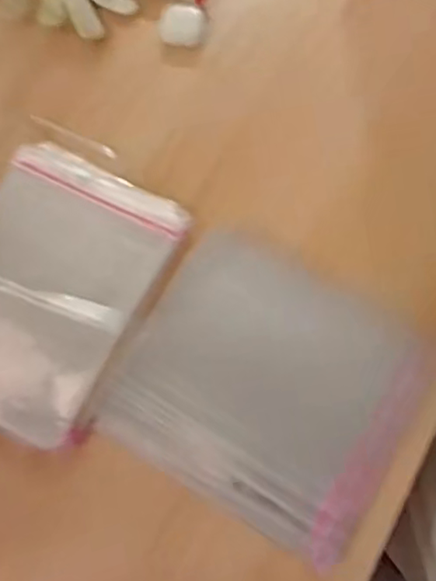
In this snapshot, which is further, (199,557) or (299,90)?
(299,90)

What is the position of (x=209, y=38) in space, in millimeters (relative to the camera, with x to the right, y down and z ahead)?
(-10, -292, 703)

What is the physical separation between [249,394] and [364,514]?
0.471ft

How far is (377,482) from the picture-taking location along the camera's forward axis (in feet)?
1.827

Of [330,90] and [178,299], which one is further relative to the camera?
[330,90]

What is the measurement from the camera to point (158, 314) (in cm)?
60.1

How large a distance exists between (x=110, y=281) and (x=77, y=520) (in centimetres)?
21.5

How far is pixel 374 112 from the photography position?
25.77 inches

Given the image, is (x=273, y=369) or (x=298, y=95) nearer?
(x=273, y=369)

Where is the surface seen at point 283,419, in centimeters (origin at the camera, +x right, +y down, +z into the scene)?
(6.1, 11.9, 58.2)

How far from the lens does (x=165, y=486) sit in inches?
22.50

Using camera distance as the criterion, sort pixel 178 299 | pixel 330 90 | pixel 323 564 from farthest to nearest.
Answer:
pixel 330 90, pixel 178 299, pixel 323 564

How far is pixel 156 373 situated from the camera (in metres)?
0.593

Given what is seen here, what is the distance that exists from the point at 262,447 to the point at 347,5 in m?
0.496

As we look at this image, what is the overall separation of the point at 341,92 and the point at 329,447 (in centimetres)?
37.4

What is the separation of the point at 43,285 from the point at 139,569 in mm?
267

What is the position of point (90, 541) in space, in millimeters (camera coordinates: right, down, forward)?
(-110, 217, 558)

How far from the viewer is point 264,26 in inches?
27.63

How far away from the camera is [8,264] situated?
598mm

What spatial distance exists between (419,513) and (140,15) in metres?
0.620

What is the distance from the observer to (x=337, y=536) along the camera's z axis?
0.546 m

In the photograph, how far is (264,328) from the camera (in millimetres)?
595

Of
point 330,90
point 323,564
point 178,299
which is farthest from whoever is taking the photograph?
point 330,90
